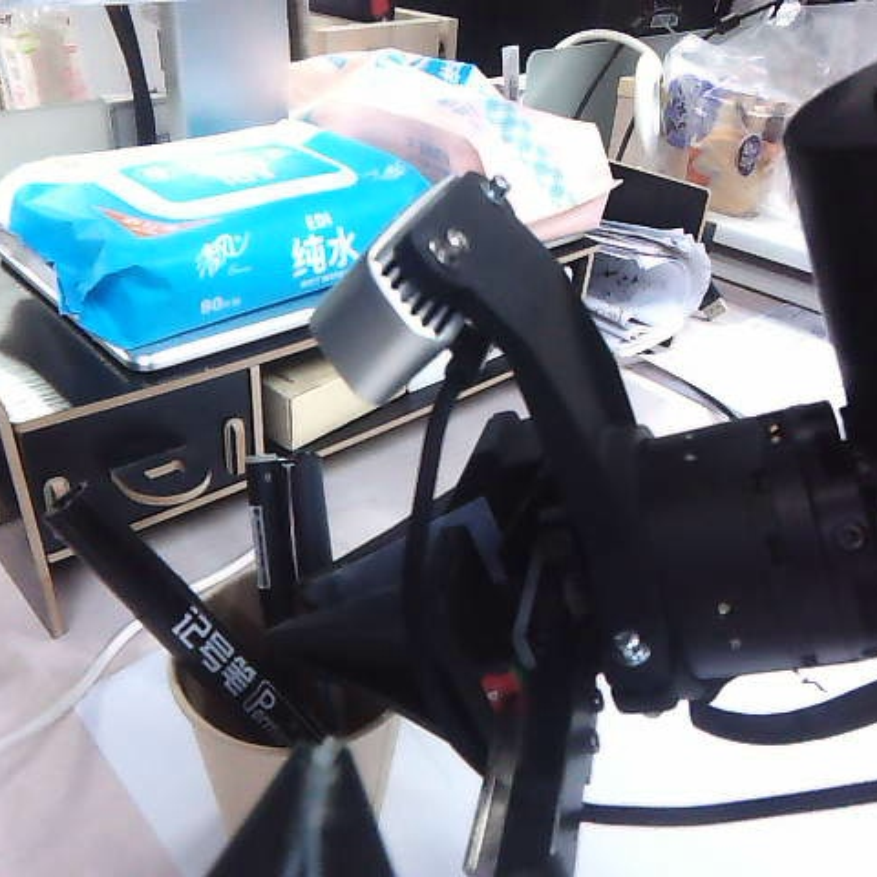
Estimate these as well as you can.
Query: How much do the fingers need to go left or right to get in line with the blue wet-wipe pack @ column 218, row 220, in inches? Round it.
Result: 3 to the left
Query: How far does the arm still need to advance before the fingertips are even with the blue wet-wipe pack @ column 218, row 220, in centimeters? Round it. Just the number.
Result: 29
